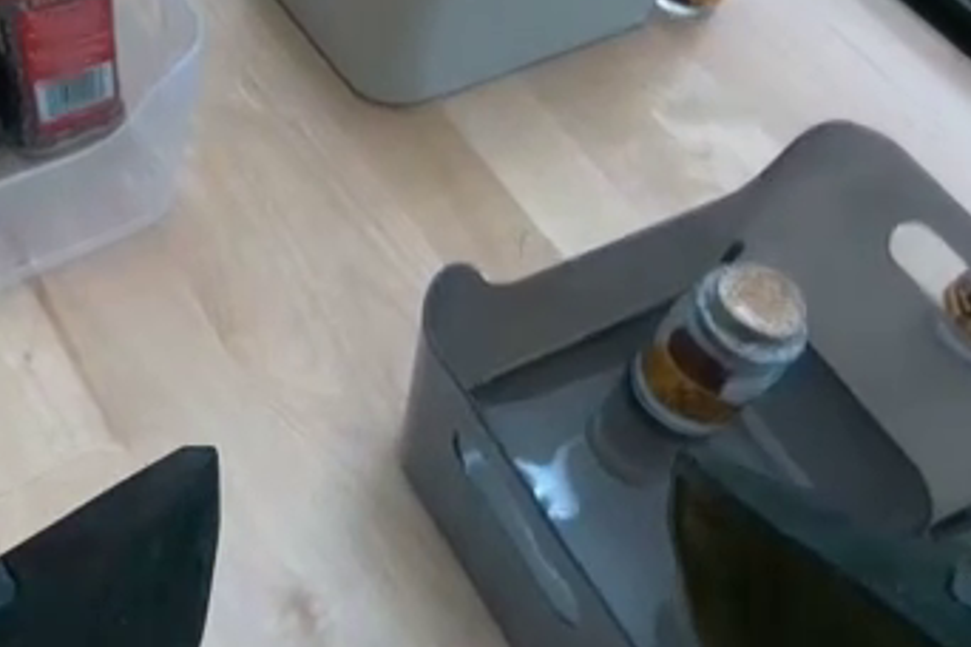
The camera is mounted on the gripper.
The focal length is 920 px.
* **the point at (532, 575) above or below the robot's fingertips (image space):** Below.
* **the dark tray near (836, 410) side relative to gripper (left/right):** Right.
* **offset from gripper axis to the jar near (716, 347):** Right 0.103 m and down 0.055 m.
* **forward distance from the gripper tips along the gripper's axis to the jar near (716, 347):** 0.178 m.
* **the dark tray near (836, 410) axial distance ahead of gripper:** 0.222 m.
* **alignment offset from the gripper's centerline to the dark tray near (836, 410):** Right 0.171 m and down 0.098 m.
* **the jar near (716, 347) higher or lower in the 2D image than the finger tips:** Higher.
